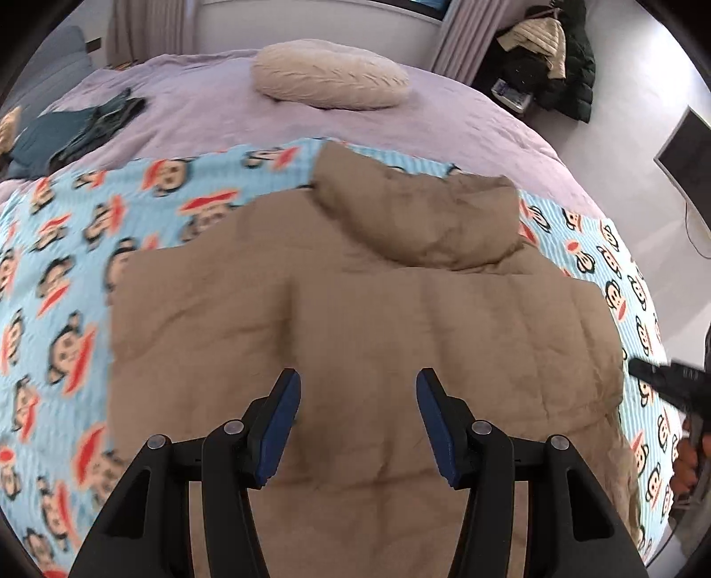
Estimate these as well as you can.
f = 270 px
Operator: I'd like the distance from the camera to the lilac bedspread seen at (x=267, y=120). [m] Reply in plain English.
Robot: Measured from the camera, the lilac bedspread seen at (x=267, y=120) is 0.380 meters away.
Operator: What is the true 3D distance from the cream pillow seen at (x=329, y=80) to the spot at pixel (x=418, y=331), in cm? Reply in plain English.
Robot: The distance from the cream pillow seen at (x=329, y=80) to the spot at pixel (x=418, y=331) is 48.2 centimeters.
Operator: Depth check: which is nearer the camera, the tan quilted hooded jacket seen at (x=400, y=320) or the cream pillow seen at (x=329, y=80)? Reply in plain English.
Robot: Of the tan quilted hooded jacket seen at (x=400, y=320) and the cream pillow seen at (x=329, y=80), nearest the camera position is the tan quilted hooded jacket.
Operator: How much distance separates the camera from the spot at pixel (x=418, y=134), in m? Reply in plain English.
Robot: The camera is separated from the spot at pixel (x=418, y=134) by 0.441 meters.
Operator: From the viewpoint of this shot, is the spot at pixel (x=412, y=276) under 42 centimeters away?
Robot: Yes.
